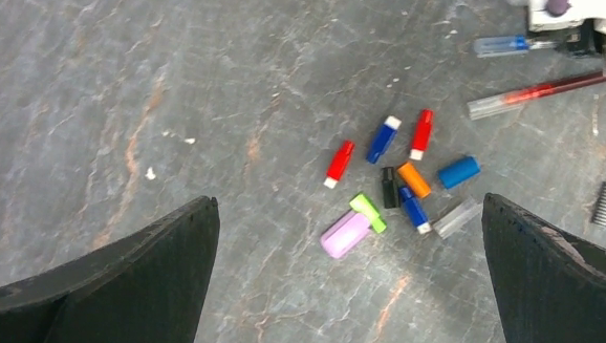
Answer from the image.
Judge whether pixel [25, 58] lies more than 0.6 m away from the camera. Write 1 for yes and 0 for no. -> 0
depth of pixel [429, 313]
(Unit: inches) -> I'd estimate 14.6 in.
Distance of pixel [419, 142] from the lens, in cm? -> Depth: 35.2 cm.
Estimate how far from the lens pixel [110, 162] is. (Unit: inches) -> Its depth is about 16.7 in.
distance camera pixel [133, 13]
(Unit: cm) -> Roughly 41.1 cm.
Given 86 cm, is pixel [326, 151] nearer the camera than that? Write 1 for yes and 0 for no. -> 1
